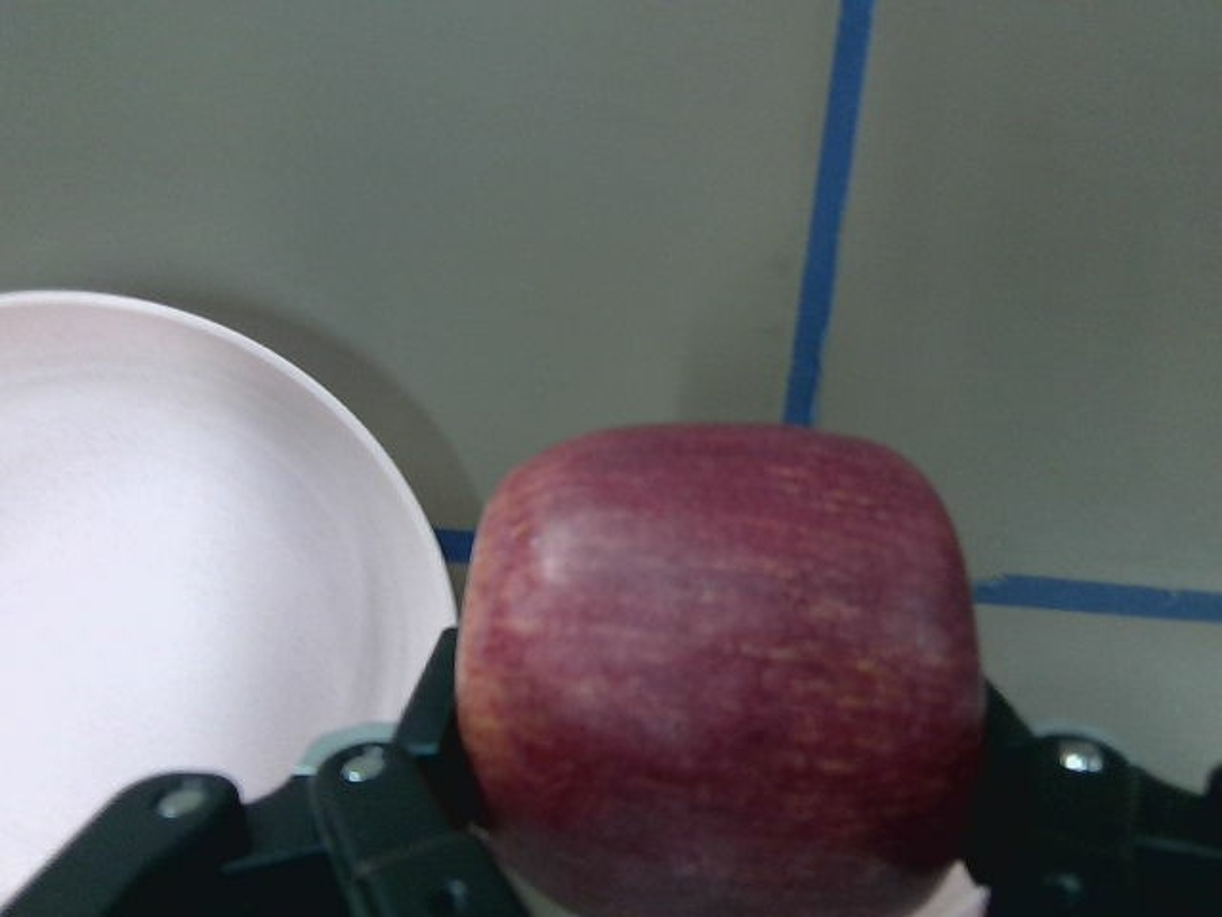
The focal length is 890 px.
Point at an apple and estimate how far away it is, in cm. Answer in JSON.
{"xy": [718, 692], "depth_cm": 10.1}
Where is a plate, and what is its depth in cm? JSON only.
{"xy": [226, 593], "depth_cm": 24.7}
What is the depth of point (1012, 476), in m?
0.27
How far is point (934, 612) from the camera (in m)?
0.11
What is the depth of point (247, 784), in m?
0.25
